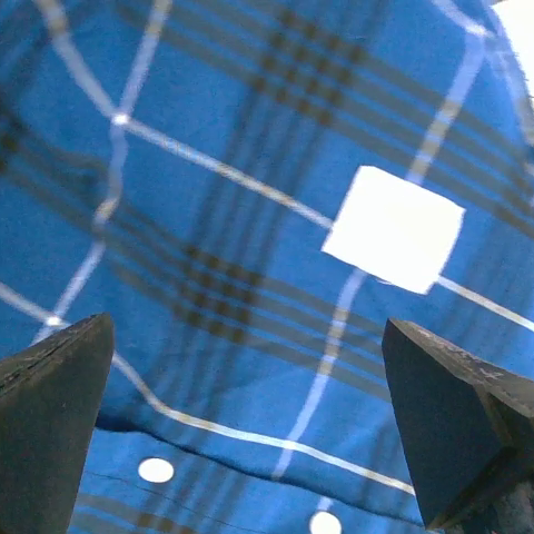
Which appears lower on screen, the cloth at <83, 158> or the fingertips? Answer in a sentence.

The fingertips are lower in the camera image.

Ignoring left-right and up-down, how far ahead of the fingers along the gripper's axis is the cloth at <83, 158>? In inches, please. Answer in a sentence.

The forward offset of the cloth at <83, 158> from the gripper's fingertips along the tool axis is 2.7 in.

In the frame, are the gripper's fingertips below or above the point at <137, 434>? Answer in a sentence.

In the frame, the gripper's fingertips are above the point at <137, 434>.

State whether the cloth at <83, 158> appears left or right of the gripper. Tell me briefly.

The cloth at <83, 158> is positioned to the gripper's left.

